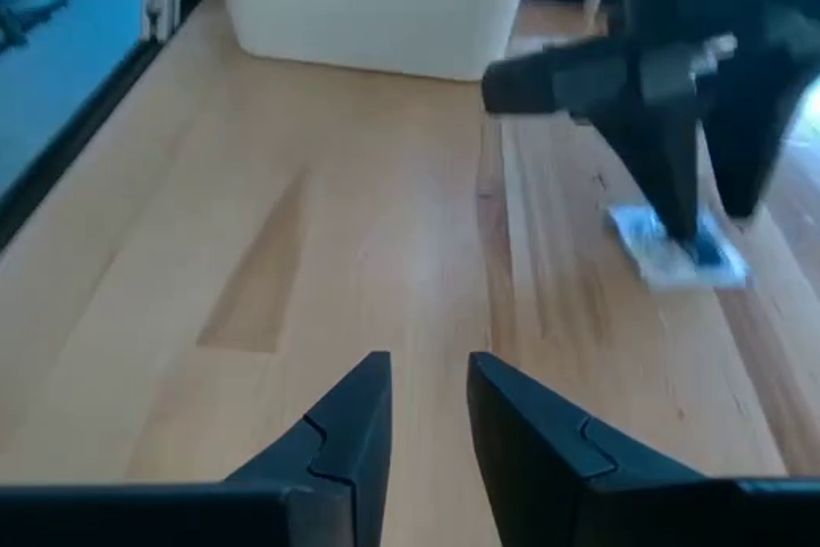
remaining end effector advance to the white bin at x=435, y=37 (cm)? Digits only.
24.6
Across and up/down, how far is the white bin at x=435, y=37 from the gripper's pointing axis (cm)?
right 1.8, up 8.6
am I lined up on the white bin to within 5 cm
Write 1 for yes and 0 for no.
0
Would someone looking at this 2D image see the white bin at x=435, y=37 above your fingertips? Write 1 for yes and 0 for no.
1
